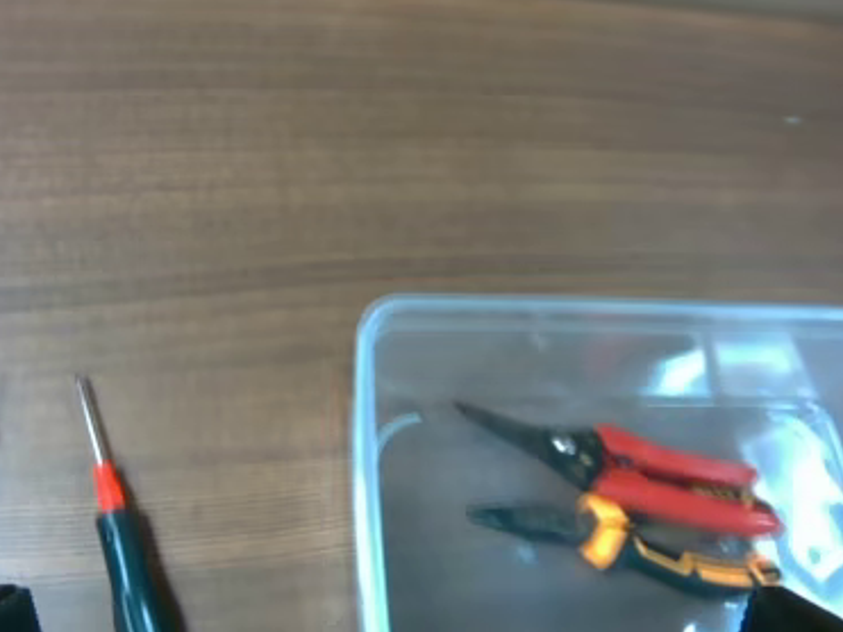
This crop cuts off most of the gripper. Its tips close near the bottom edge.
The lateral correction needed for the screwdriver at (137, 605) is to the left.
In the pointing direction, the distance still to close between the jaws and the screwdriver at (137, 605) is 16.2 centimetres.
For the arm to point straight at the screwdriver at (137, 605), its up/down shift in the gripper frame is 15.7 centimetres down.
